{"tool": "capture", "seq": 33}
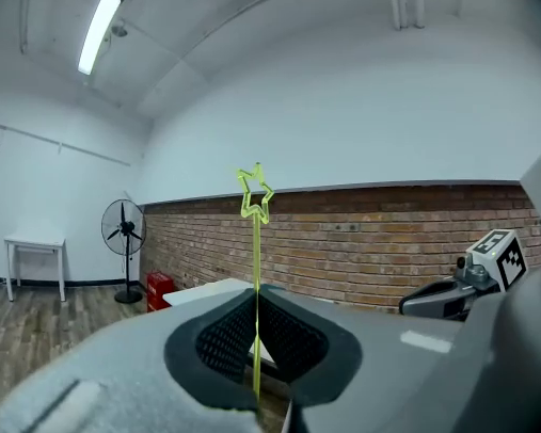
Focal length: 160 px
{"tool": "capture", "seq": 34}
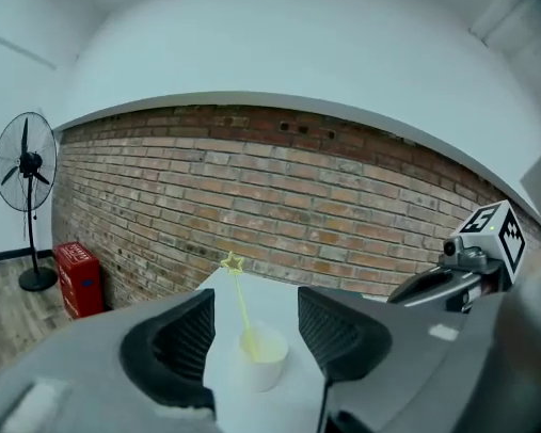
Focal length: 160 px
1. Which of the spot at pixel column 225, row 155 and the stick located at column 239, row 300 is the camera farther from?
spot at pixel column 225, row 155
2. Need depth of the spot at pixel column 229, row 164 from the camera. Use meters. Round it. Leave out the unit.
0.6
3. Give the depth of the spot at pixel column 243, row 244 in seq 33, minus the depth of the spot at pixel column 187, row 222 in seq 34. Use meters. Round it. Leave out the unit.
0.6
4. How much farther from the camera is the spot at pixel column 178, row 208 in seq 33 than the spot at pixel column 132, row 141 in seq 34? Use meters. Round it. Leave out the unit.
1.1
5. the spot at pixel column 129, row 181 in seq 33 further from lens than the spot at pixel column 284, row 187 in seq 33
Yep
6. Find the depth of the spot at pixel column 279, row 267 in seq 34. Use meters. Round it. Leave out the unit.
0.6
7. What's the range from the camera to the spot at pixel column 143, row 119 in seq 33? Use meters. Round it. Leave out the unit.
2.2
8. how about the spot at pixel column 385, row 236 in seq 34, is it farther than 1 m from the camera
Nope
